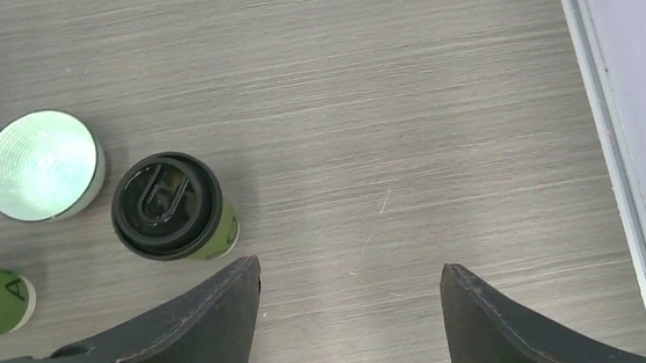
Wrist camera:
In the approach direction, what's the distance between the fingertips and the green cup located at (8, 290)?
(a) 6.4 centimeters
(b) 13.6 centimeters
b
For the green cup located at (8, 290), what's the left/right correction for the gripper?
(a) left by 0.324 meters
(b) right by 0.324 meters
a
